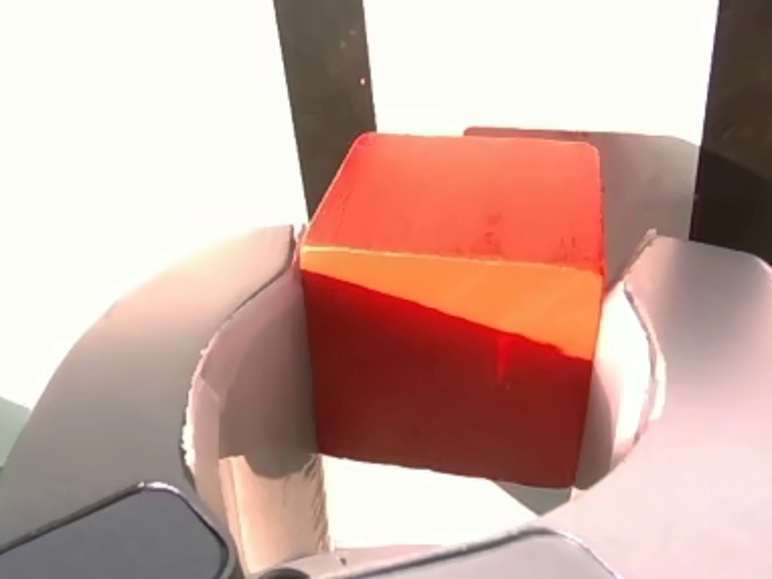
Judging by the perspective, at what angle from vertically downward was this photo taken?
34°.

